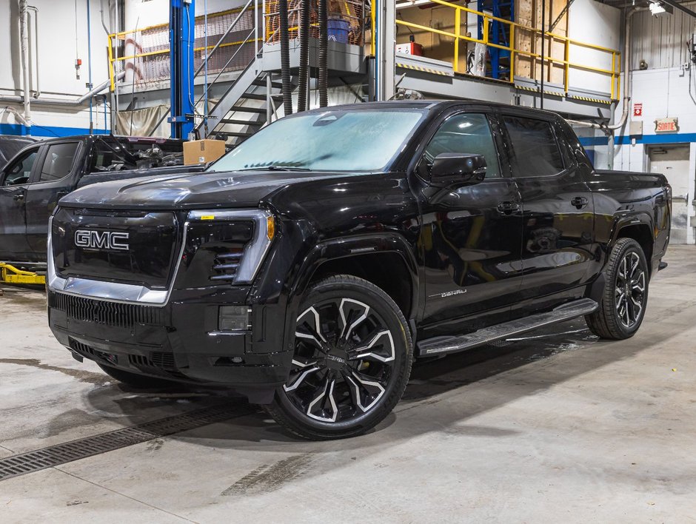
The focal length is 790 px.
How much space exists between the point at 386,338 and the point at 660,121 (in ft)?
55.3

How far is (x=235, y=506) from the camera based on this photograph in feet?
9.77

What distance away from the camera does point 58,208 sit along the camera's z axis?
4.06 meters

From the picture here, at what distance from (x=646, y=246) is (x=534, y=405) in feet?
8.80

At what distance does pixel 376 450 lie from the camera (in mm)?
3623

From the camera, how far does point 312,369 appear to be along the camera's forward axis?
3680mm

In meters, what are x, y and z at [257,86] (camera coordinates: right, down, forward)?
(-1.53, -2.96, 13.32)

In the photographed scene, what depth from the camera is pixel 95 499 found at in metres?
3.06

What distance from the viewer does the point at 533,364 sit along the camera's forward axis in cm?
545

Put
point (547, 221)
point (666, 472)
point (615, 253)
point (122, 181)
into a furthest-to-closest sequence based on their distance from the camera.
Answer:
1. point (615, 253)
2. point (547, 221)
3. point (122, 181)
4. point (666, 472)

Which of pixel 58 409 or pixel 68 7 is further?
pixel 68 7

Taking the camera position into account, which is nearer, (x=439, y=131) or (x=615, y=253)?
(x=439, y=131)

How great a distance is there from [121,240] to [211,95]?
11.8 m

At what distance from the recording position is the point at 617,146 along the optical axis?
63.8ft

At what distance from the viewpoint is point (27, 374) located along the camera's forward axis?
5.10m

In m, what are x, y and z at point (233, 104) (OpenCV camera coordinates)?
(-1.94, -2.67, 13.41)

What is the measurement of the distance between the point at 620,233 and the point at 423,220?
2.72 metres

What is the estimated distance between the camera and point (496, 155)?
15.9 feet

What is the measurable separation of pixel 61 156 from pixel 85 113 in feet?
36.8

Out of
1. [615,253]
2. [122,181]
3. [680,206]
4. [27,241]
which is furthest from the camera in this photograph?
[680,206]

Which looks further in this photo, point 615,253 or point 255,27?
point 255,27

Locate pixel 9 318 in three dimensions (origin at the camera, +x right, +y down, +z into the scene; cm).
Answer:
(-314, 53, 736)

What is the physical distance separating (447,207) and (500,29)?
1288 centimetres
